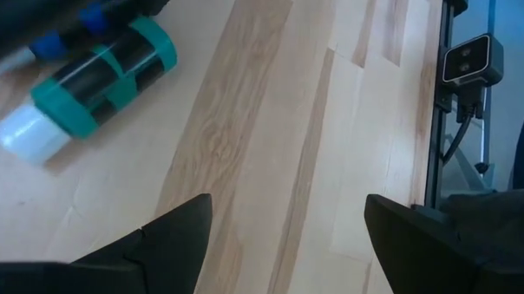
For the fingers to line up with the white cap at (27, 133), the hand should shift 13 cm to the left.
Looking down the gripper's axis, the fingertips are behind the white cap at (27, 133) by 3 cm.
